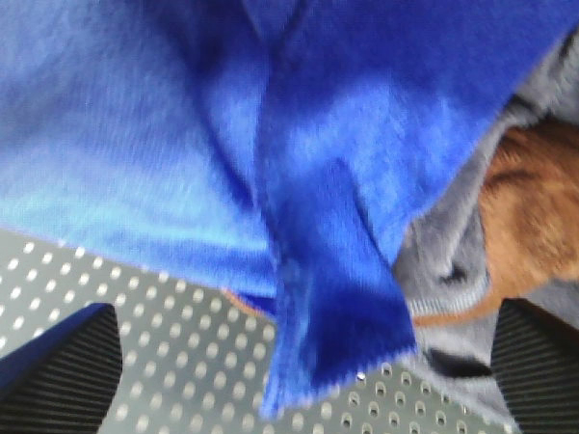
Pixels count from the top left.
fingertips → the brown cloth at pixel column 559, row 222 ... 9.0 cm
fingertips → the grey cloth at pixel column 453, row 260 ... 7.5 cm
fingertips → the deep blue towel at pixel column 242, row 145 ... 6.0 cm
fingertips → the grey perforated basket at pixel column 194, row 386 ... 12.1 cm
